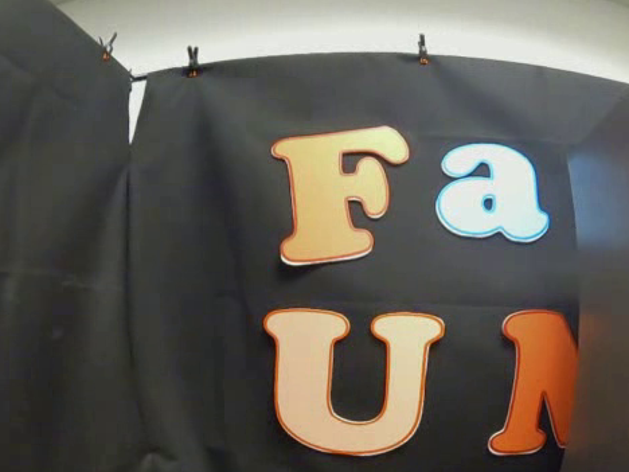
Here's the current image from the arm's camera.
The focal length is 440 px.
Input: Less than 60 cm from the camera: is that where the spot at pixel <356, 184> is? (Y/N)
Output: N
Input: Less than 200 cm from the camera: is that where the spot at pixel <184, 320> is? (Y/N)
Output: Y
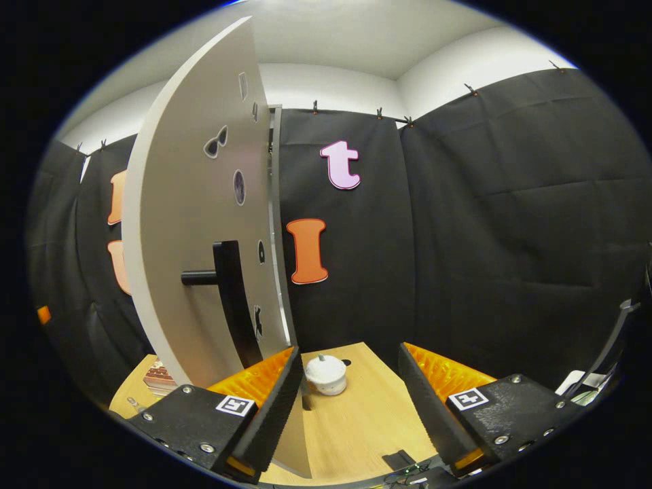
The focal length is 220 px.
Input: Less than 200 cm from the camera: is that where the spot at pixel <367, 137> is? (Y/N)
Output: Y
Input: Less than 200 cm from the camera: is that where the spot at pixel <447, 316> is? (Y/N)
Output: Y
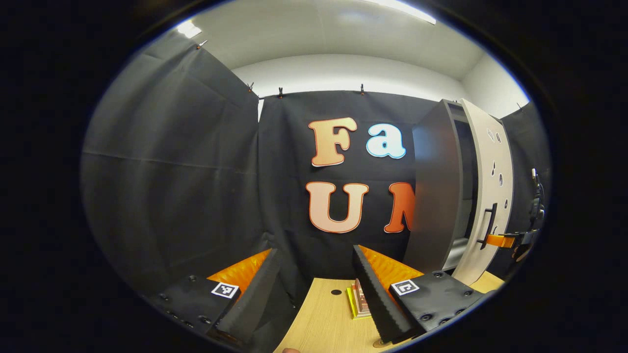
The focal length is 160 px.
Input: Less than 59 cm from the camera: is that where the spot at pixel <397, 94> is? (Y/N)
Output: N
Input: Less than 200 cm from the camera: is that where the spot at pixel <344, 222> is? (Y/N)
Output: Y
